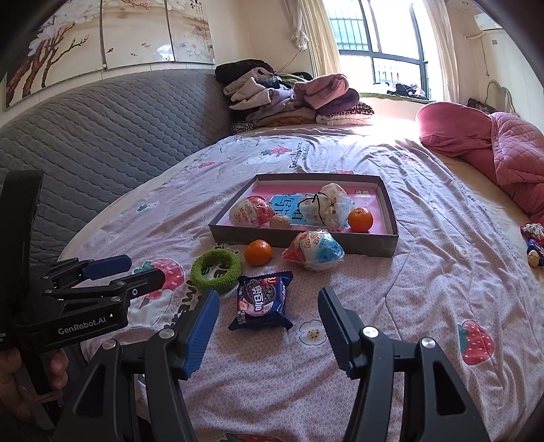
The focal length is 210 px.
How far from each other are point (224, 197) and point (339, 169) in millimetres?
318

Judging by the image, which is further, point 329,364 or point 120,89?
point 120,89

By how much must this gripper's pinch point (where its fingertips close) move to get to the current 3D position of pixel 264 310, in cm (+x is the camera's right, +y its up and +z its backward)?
(-0.7, -3.6, -7.1)

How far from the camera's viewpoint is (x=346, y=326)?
7.9cm

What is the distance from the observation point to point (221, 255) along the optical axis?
0.292 m

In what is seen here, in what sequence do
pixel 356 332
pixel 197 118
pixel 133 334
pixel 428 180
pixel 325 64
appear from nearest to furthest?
pixel 356 332 < pixel 133 334 < pixel 428 180 < pixel 197 118 < pixel 325 64

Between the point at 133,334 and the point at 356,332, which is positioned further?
the point at 133,334

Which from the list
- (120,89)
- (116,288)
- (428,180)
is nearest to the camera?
(116,288)

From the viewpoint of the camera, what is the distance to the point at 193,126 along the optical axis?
1.021 meters

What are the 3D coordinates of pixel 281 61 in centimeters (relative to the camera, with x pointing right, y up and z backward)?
(15.0, 231.1, -200.5)

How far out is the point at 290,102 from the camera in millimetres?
1212

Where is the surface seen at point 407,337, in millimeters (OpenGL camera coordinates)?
(141, -103, -163)

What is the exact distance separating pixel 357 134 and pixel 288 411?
96.0cm

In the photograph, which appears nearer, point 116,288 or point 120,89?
point 116,288

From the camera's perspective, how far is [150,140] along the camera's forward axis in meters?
0.771

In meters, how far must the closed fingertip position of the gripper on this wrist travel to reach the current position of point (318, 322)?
0.106

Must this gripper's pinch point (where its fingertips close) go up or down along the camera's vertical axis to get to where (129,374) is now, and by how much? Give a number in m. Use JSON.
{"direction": "down", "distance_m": 0.019}

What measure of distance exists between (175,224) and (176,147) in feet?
2.362

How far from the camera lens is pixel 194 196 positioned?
524 millimetres

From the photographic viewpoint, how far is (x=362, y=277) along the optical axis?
0.241m

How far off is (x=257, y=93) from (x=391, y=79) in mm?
2649

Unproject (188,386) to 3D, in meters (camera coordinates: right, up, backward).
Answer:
(-0.082, -0.150, -0.160)

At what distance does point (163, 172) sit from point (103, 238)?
491 mm

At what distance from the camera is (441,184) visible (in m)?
0.394

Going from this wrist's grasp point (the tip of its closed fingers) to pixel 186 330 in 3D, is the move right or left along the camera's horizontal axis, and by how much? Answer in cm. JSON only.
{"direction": "left", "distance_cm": 3.7}

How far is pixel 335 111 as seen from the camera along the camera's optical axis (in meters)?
1.063
